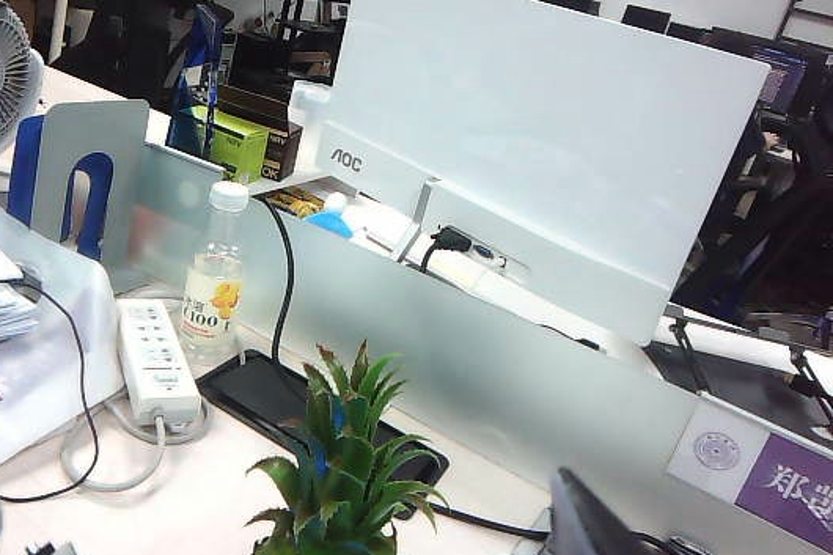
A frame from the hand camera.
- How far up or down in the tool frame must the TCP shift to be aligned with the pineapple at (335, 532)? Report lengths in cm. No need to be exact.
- down 23 centimeters
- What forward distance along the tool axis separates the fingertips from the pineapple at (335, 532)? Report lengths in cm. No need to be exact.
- 15 centimeters
